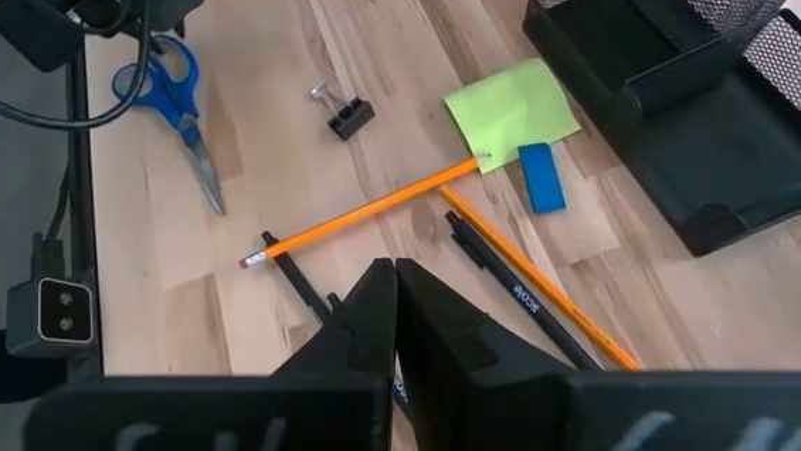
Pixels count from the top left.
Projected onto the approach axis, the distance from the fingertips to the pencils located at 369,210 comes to 198 mm.
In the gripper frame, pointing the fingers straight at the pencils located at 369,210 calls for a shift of 2 mm to the left and 64 mm down.
